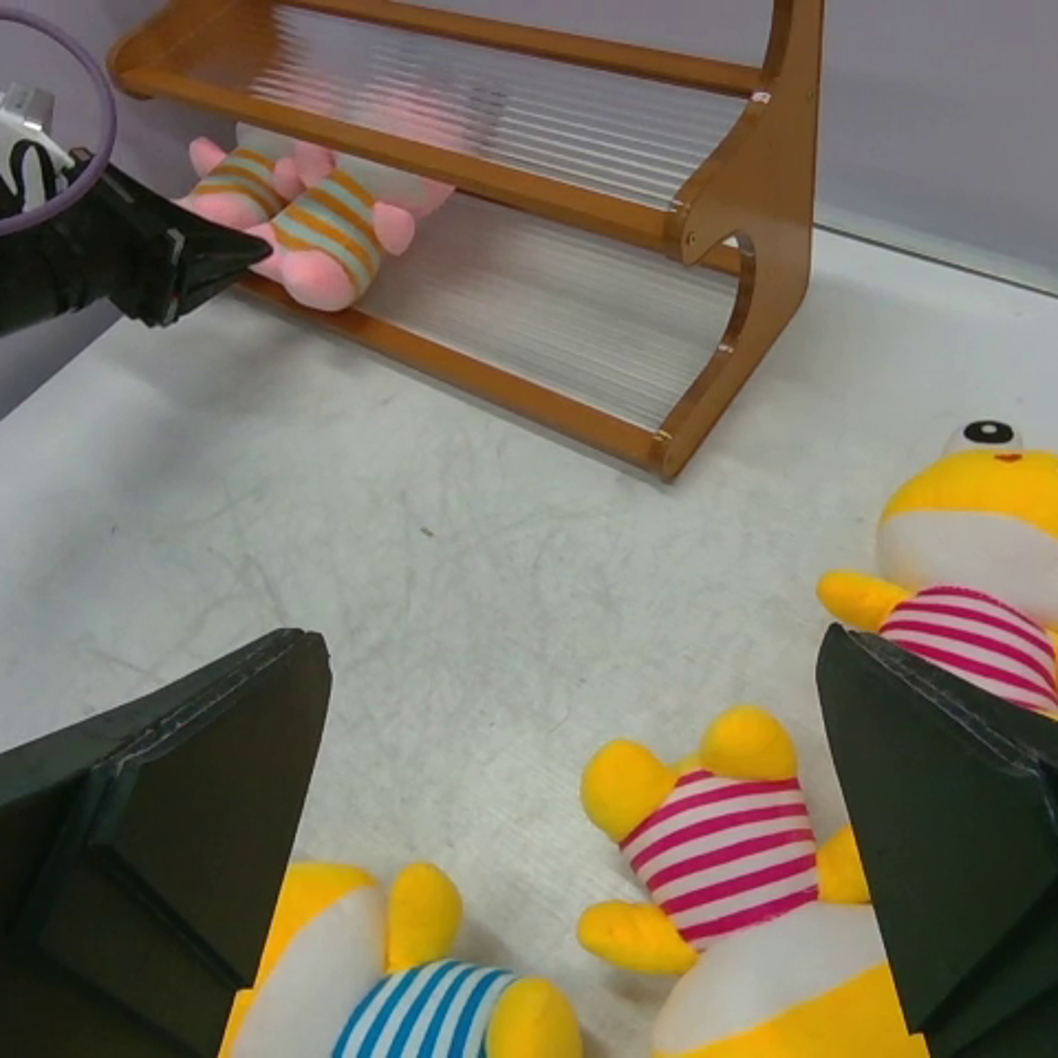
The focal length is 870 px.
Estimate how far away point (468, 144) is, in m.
0.510
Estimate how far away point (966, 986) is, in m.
0.096
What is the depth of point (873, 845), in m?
0.126
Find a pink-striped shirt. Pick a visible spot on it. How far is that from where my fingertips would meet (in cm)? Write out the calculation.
Where the fingertips would meet: pixel (555, 635), depth ≈ 14.9 cm
Pink-striped shirt: pixel (721, 858), depth ≈ 34.7 cm
Forward = object depth − fingertip depth = 34.7 − 14.9 = 19.8 cm
Right of the fingertips ≈ 6.3 cm
Down from the fingertips ≈ 11.5 cm
Distance = √(forward² + right² + down²) = √(19.8² + 6.3² + 11.5²) = 23.7 cm
